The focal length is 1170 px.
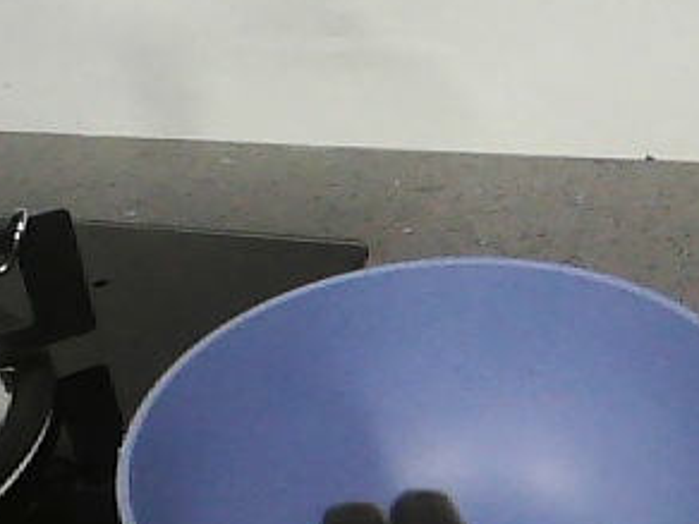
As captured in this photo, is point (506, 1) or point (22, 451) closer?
point (22, 451)

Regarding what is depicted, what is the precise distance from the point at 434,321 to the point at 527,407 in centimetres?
3.5

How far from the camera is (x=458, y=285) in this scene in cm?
32.7

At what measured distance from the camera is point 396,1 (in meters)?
0.537

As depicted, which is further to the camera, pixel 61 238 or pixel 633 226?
pixel 633 226

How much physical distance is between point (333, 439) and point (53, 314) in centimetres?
13.5

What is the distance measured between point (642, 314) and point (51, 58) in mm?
407

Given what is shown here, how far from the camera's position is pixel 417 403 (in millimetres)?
331

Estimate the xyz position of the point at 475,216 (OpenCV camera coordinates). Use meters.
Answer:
(0.054, -0.020, 0.503)

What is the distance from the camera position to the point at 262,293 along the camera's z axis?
0.463 m

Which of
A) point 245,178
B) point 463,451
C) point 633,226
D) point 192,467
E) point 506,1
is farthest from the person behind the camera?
point 245,178

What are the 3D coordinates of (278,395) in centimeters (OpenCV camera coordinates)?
(-1.9, 3.7, 31.9)

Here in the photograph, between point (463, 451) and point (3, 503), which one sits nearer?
point (463, 451)

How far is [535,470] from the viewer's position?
323mm

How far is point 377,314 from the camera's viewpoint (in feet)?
1.079

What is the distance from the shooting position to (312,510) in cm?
32.1

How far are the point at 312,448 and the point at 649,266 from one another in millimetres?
188

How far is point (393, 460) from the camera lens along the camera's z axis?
1.086 feet

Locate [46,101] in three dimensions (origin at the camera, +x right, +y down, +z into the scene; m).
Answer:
(-0.160, -0.085, 0.631)

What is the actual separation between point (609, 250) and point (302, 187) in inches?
5.94

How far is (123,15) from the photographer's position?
58.8 cm

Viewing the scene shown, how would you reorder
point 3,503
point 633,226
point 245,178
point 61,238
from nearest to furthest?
point 3,503 → point 61,238 → point 633,226 → point 245,178

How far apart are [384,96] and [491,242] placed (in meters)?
0.118
